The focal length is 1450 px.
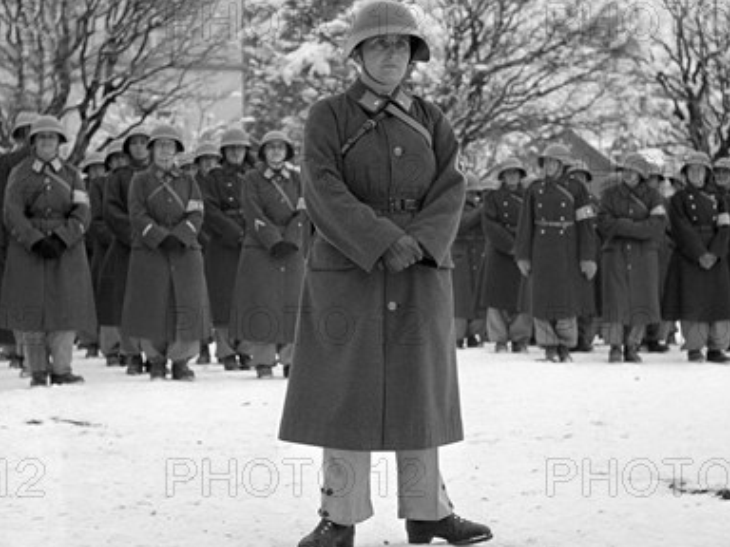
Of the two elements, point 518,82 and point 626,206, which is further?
point 518,82

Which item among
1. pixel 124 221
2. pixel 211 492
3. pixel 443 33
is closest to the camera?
pixel 211 492

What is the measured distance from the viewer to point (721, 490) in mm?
7303

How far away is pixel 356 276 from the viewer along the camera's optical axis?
6.03m

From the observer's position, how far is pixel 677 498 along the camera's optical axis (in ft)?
23.3

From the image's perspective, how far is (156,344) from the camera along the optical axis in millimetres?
12751

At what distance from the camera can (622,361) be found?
14.7 meters

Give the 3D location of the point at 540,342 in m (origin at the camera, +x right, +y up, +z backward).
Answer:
(1.81, -0.71, -14.93)

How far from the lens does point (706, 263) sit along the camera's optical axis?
14.7m

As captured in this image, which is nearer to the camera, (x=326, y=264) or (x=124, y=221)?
(x=326, y=264)

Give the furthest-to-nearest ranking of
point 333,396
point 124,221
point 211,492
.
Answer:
1. point 124,221
2. point 211,492
3. point 333,396

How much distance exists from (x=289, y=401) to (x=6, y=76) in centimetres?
2249

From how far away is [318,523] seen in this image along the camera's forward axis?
6.35 meters

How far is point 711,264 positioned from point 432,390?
9.34 meters

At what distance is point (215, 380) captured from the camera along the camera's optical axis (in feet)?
40.8

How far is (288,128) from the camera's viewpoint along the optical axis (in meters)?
26.9

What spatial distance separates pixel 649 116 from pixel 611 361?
19.3 metres

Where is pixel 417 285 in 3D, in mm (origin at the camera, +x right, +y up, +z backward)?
(219, -51, -6053)

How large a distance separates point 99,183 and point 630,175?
5.59 metres

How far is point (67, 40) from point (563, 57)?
9.54 m

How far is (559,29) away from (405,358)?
22374 millimetres

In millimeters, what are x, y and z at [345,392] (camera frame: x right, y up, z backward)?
(-82, -489, -5970)

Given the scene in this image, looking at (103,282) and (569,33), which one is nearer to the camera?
(103,282)
